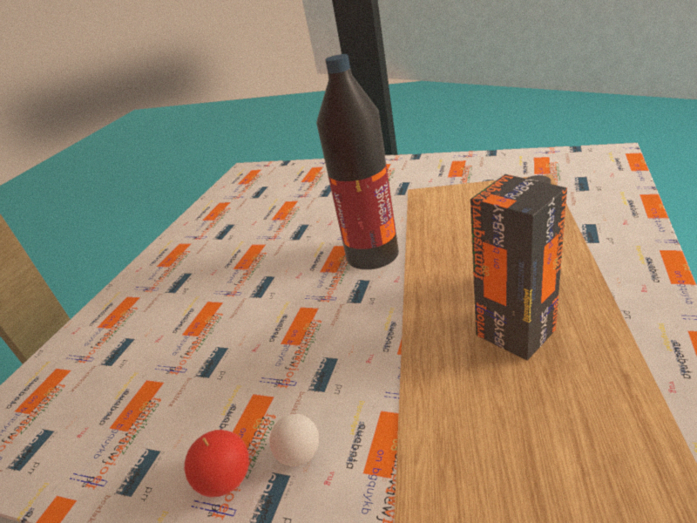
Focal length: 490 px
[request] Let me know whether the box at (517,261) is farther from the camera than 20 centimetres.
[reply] yes
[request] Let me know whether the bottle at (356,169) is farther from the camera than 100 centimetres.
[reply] no
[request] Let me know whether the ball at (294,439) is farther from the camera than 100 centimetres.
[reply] no
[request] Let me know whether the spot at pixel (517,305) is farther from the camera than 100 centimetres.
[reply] no
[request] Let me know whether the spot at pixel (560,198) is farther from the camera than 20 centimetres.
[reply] yes
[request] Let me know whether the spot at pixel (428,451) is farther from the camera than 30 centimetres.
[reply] yes
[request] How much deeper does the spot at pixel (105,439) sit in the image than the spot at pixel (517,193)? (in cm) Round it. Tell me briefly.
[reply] Around 9 centimetres deeper.
